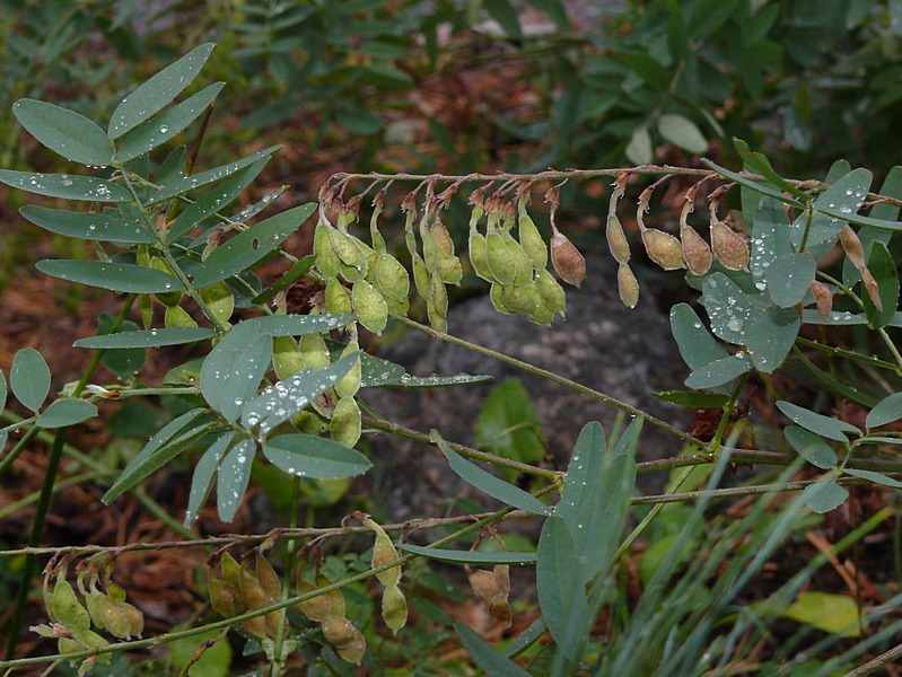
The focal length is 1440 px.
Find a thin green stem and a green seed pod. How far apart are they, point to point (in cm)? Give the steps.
Thin green stem: at (552, 378), depth ~ 62.0 cm
Green seed pod: at (384, 555), depth ~ 59.5 cm
Gap across the image ~ 10.1 cm
Depth gap = 62.0 - 59.5 = 2.5 cm
Distance = sqrt(gap across the image**2 + depth gap**2) = sqrt(10.1**2 + 2.5**2) = 10.4 cm
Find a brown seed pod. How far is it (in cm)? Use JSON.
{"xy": [567, 260], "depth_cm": 60.8}
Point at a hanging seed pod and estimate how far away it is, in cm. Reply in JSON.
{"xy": [531, 238], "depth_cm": 60.8}
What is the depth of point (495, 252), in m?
0.597
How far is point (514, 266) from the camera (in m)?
0.599
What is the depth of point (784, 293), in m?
0.556
